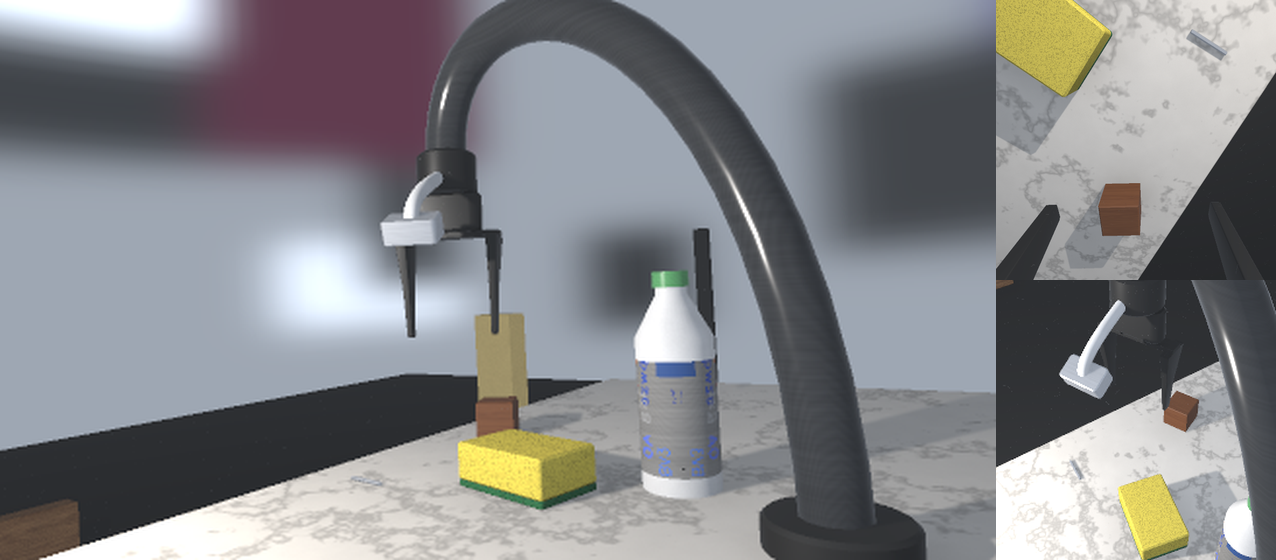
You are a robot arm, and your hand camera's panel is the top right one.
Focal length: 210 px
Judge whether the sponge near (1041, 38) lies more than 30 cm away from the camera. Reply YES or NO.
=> NO
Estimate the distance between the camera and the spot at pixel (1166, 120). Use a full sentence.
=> The spot at pixel (1166, 120) sits 22.8 cm from the camera.
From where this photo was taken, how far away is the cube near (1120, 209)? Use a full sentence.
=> The camera is separated from the cube near (1120, 209) by 22.6 cm.
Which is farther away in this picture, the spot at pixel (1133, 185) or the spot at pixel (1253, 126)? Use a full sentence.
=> Comparing the spot at pixel (1133, 185) with the spot at pixel (1253, 126), the object at greater depth is the spot at pixel (1253, 126).
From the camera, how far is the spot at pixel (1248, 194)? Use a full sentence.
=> The camera is separated from the spot at pixel (1248, 194) by 100.0 cm.
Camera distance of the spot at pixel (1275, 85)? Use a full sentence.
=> The camera is separated from the spot at pixel (1275, 85) by 78.6 cm.
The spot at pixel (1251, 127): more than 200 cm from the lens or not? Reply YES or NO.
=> NO
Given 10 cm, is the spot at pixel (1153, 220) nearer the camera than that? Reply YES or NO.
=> NO
